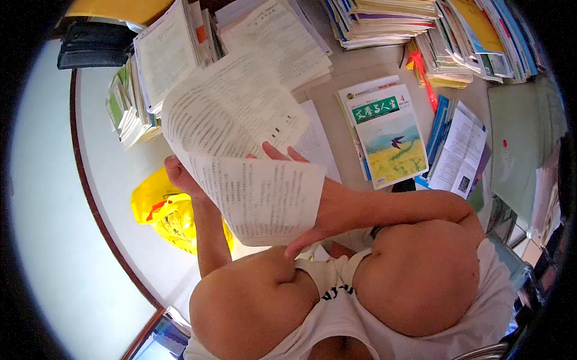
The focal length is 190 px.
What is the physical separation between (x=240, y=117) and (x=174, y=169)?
0.512 feet

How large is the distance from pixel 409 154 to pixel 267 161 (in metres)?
0.44

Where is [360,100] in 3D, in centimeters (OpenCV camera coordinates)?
(17.7, -20.5, 42.7)

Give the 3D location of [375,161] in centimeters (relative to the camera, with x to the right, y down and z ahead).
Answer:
(23.0, -4.8, 47.0)

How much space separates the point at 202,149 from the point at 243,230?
137 millimetres

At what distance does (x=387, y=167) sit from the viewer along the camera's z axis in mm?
468

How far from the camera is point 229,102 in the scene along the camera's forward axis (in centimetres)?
30.7

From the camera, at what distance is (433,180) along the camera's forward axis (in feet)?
1.56

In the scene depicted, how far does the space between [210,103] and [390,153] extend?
1.481ft

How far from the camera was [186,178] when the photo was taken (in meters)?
0.28

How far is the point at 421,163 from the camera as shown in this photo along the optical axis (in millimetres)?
441

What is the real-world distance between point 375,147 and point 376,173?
7.2cm

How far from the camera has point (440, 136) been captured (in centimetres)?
44.8

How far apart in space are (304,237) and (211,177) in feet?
0.51

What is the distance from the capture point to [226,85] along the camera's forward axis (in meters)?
0.30

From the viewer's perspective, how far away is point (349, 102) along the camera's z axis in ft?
1.42

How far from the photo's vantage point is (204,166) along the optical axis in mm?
197

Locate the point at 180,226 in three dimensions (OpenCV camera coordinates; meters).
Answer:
(-0.420, 0.175, 0.583)
